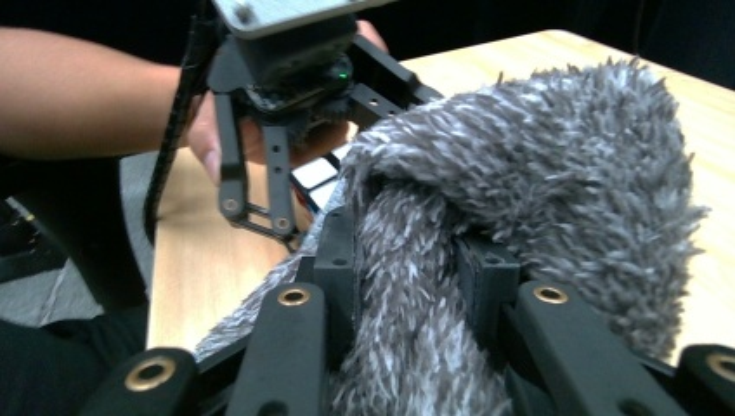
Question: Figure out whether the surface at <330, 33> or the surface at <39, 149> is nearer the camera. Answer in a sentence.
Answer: The closer one is the surface at <330, 33>.

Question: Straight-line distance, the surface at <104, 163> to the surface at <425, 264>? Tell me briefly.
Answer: About 17 inches, straight-line.

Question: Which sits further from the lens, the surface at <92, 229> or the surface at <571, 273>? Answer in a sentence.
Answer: The surface at <92, 229> is further away.

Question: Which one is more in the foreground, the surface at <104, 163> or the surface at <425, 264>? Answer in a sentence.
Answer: The surface at <425, 264> is nearer the lens.

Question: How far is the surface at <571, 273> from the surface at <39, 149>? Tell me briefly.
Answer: Best guess: 14 inches.

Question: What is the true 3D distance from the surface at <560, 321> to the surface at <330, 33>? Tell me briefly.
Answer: Somewhere around 5 inches.

